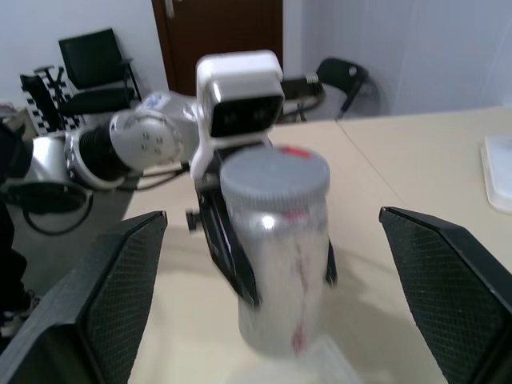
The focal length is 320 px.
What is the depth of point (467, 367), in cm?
6.4
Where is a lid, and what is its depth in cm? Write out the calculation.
Position in the image: (262, 178)
Opposite edges: (220, 178), (329, 178)
Size in pixels = 329 − 220 = 109 px
Actual size ≈ 5.0 cm
Distance = focal length × actual size / size in pixels = 320 × 5.0 / 109 = 14.7 cm
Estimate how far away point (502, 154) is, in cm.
48.8
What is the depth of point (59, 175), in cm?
29.3
